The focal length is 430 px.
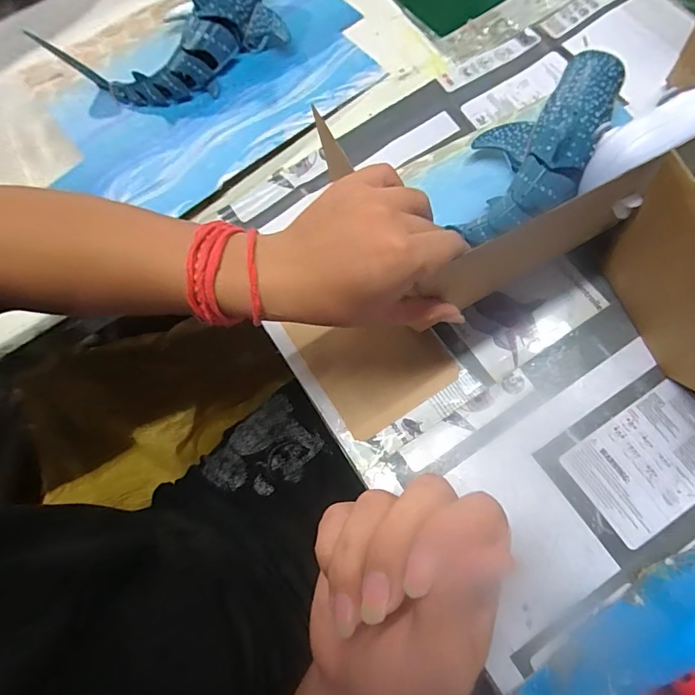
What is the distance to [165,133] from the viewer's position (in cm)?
53.7

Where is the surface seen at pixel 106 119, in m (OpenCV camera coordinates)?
(-0.252, -0.239, 0.556)

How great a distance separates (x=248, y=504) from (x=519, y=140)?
47.0 cm

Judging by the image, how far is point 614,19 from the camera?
20.01 inches

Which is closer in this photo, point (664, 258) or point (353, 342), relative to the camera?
point (664, 258)

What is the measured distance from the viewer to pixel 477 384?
1.207 ft

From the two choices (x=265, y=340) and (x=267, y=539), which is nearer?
(x=267, y=539)

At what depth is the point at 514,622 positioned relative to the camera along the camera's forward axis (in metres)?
0.288

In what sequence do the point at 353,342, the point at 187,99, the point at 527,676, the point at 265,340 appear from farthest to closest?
the point at 265,340 → the point at 187,99 → the point at 353,342 → the point at 527,676

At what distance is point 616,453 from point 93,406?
888mm

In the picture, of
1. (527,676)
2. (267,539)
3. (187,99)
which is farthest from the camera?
(187,99)

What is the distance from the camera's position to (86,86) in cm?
57.2

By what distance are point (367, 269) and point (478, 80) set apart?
14.37 inches

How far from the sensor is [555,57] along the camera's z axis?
1.652 feet

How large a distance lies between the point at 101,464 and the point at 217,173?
63.1cm

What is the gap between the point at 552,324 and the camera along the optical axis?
14.72 inches

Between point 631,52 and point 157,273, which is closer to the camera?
point 157,273

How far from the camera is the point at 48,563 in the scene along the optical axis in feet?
0.961

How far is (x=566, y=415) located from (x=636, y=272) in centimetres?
13.0

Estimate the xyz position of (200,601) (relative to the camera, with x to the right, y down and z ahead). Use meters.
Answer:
(-0.130, 0.233, 0.385)

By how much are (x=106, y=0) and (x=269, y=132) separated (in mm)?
381

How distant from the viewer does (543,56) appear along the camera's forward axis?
1.652ft

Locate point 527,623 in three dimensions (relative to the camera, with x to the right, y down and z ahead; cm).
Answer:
(13.7, 21.1, 28.5)
